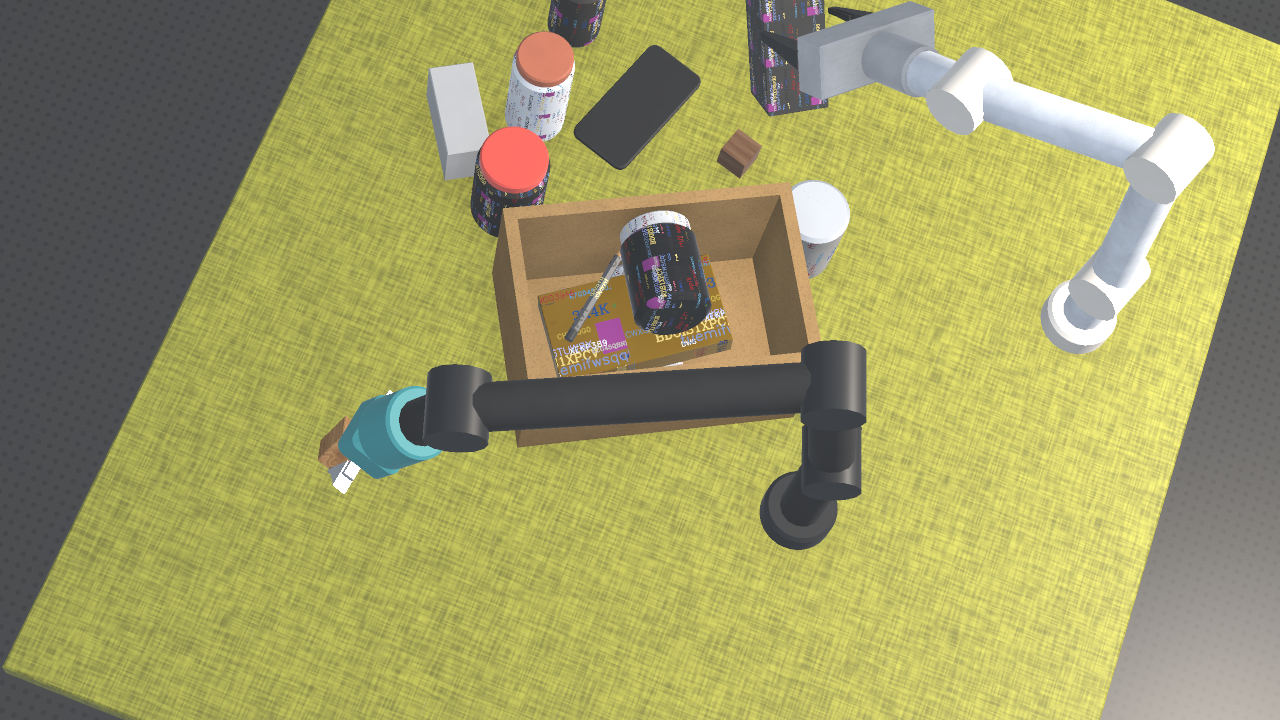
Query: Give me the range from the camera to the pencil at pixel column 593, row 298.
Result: approx. 2.34 meters
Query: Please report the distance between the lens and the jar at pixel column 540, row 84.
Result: approx. 2.39 meters
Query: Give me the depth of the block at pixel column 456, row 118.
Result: approx. 2.44 meters
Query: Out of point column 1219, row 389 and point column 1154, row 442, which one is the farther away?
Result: point column 1219, row 389
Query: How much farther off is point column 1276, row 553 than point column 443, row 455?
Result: approx. 0.77 meters
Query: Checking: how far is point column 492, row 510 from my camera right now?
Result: approx. 2.36 meters
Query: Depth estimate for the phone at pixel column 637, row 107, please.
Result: approx. 2.54 meters
